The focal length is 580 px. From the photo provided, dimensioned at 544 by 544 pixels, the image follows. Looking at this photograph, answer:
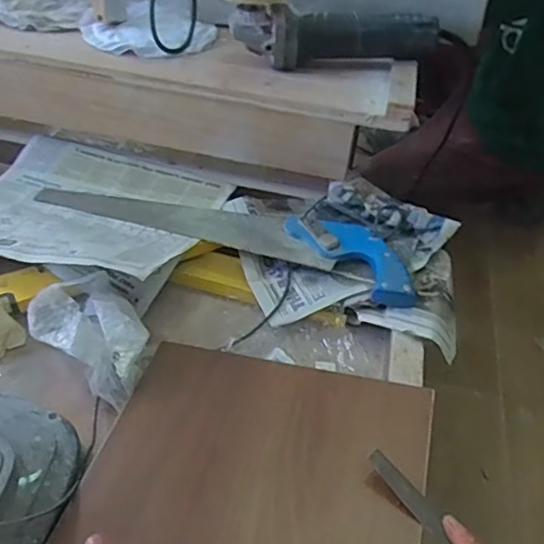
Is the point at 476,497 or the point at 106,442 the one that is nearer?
the point at 106,442

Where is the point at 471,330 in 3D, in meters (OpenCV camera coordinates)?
(0.407, 0.120, 1.175)

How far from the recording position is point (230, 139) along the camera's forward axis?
753mm

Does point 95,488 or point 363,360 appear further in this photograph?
point 363,360

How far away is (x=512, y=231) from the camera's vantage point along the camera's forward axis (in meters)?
1.42

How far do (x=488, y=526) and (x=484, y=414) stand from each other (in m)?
0.21

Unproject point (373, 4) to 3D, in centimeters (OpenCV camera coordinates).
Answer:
(14.2, -37.6, 80.8)

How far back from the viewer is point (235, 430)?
1.709ft

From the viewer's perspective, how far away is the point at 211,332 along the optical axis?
25.81 inches

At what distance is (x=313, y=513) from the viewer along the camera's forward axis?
470mm

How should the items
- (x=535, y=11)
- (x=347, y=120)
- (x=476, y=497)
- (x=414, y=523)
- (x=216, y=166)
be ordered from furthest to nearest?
(x=535, y=11) → (x=476, y=497) → (x=216, y=166) → (x=347, y=120) → (x=414, y=523)

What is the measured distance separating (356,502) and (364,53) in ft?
1.80

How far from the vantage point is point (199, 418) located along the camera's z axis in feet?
1.74

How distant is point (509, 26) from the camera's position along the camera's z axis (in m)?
1.08

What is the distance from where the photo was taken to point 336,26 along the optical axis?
0.72m

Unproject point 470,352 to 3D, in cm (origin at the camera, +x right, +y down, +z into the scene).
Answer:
(39.0, 15.7, 113.4)

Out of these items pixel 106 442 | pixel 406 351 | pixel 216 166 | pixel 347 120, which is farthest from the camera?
pixel 216 166

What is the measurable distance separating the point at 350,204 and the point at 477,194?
0.71 meters

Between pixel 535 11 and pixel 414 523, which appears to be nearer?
pixel 414 523

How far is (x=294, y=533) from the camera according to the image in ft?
1.50

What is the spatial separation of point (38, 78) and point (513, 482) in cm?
94.9

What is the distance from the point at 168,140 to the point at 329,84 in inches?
8.94

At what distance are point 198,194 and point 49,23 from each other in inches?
12.18
